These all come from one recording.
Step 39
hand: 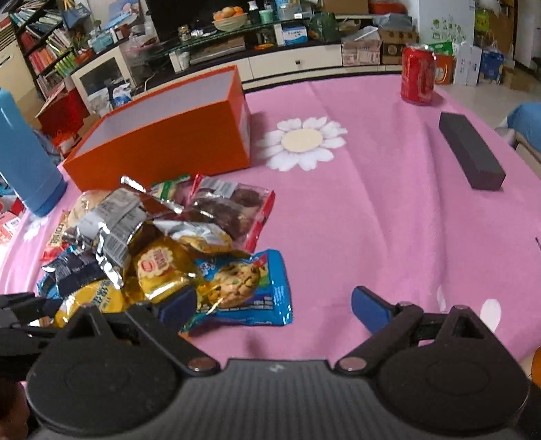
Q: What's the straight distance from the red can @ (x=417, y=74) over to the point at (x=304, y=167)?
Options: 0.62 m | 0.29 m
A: 0.29 m
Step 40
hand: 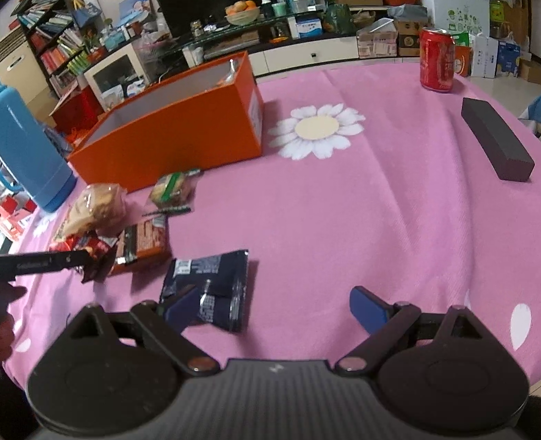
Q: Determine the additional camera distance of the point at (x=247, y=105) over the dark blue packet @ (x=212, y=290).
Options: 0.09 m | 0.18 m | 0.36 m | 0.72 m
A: 0.09 m
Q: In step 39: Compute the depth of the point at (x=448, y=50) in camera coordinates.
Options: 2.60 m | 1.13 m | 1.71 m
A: 1.13 m
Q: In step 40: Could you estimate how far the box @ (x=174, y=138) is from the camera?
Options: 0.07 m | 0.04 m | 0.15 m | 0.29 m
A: 0.29 m
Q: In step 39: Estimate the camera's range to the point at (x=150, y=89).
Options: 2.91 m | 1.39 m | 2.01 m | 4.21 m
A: 1.39 m
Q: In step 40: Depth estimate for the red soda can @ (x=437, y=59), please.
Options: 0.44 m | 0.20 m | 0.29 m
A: 0.29 m
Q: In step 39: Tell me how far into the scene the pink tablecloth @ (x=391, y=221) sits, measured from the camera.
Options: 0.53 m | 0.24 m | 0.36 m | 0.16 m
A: 0.24 m
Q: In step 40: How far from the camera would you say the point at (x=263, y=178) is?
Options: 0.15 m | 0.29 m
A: 0.29 m
